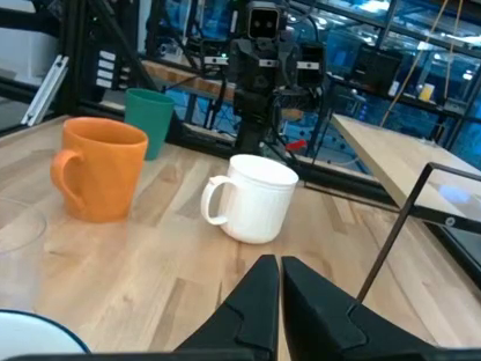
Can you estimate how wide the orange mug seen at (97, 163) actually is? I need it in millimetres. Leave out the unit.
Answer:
85
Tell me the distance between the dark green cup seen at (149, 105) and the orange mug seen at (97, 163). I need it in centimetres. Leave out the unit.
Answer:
22.6
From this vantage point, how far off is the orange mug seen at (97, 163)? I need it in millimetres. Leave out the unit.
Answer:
378
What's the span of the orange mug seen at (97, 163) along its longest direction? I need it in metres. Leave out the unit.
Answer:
0.120
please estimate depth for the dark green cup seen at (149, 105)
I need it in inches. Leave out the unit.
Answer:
22.7
